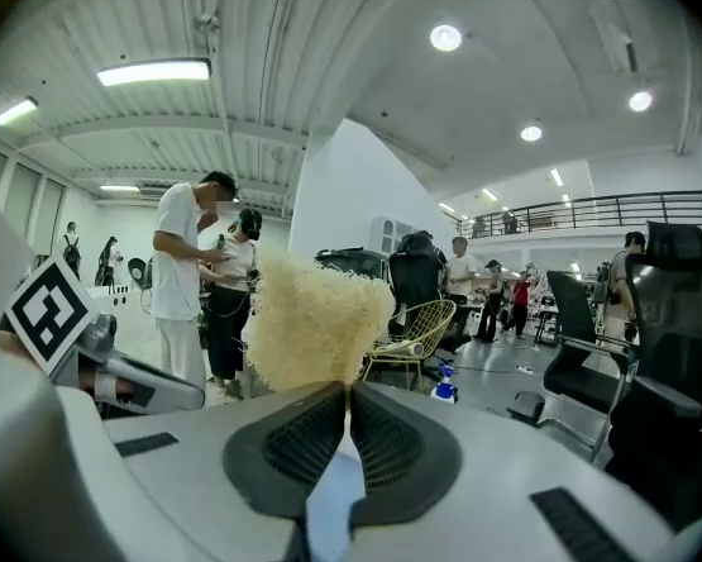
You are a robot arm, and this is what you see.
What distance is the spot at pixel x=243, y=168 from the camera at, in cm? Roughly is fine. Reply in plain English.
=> The distance from the camera to the spot at pixel x=243, y=168 is 302 centimeters.
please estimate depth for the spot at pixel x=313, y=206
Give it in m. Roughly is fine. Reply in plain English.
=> The camera is separated from the spot at pixel x=313, y=206 by 1.90 meters.
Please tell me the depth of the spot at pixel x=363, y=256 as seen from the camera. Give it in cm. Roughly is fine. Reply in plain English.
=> The camera sees the spot at pixel x=363, y=256 at a depth of 153 centimeters.
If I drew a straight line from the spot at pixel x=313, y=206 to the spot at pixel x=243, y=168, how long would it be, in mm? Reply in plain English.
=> The spot at pixel x=313, y=206 and the spot at pixel x=243, y=168 are 2361 millimeters apart.
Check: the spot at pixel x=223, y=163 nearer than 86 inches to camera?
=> no
